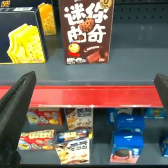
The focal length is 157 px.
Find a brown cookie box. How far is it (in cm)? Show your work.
Location: (85, 30)
Edges: (61, 32), (110, 32)
Size in the image = 110 - 61 = 49 px
Actual size ≈ 8.8 cm
Distance from the camera = focal length × actual size / size in the image = 157 × 8.8 / 49 = 28.2 cm
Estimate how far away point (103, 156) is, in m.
0.579
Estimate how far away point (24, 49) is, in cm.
30.5
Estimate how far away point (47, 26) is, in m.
0.412
